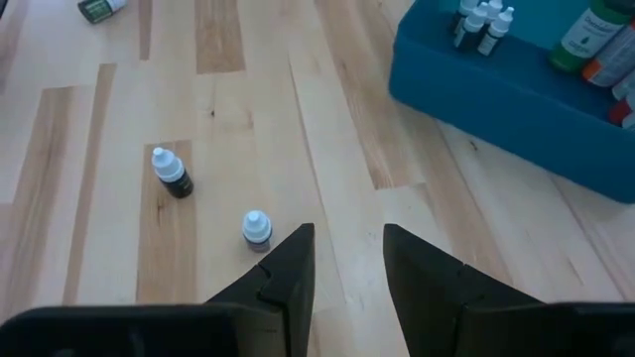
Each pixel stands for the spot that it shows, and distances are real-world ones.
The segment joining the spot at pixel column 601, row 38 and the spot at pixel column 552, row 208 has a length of 7.0 inches.
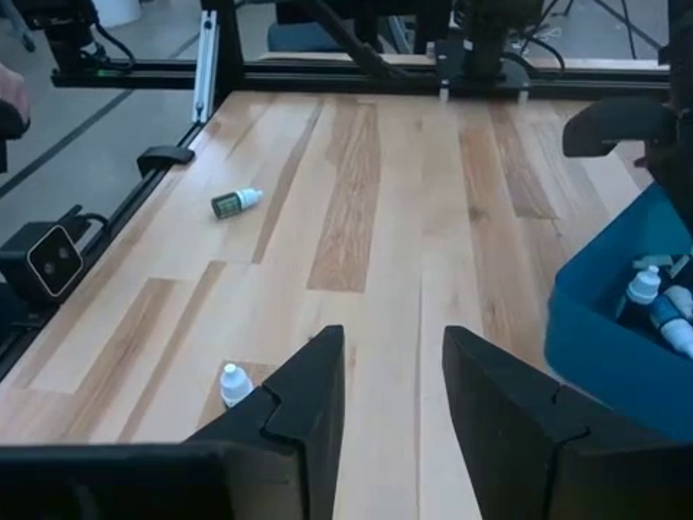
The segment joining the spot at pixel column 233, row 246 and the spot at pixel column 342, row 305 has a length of 4.8 inches.
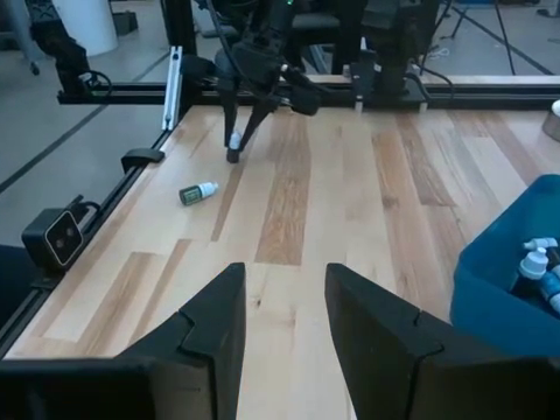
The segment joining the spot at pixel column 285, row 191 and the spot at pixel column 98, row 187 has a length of 70.1 inches.
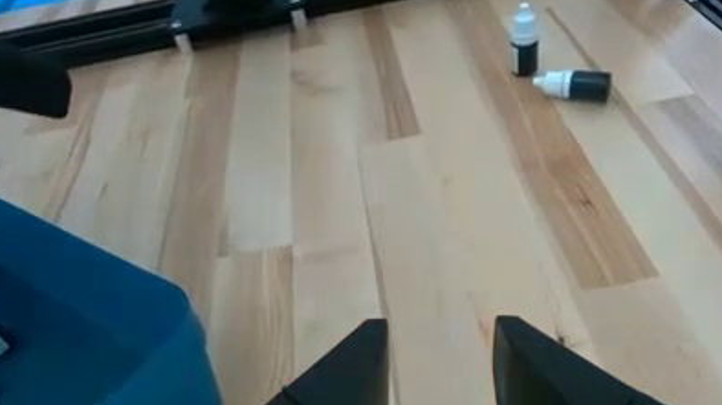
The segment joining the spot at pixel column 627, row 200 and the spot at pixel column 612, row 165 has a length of 1.2 inches.
